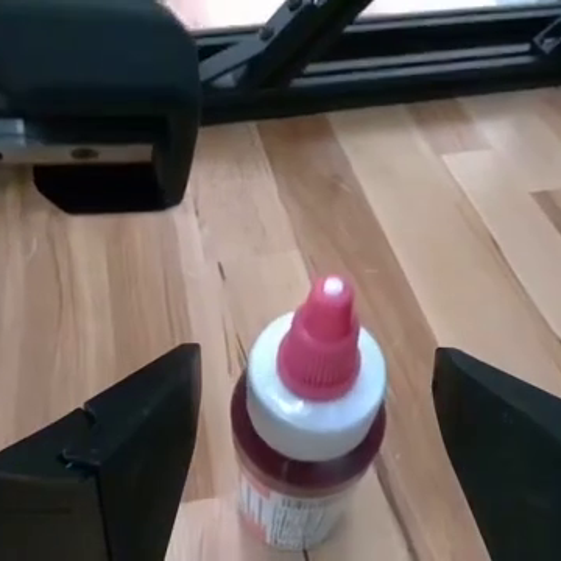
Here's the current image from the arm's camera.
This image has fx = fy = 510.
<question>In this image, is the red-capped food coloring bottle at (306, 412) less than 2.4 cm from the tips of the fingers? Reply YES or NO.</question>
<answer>YES.</answer>
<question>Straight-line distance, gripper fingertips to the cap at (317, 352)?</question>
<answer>About 1.1 cm.</answer>
